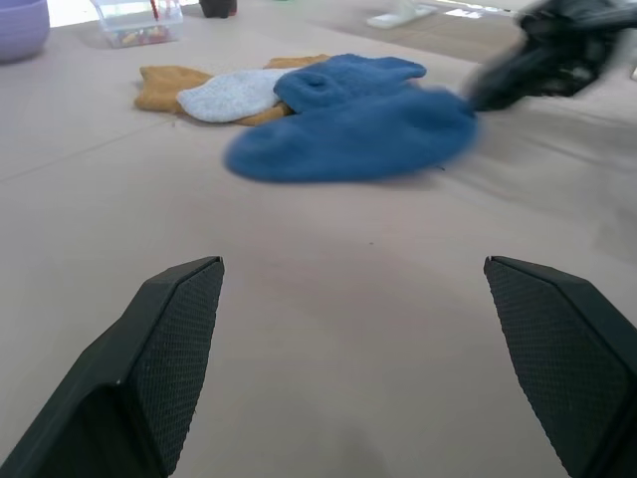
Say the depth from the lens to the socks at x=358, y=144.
Approx. 0.266 m.
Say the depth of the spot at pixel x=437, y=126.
Approx. 0.278 m.
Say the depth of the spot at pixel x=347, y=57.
Approx. 0.385 m.
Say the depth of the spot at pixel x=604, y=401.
Approx. 0.061 m.
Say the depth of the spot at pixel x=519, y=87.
Approx. 0.304 m.
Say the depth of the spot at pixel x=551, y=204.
Approx. 0.226 m.
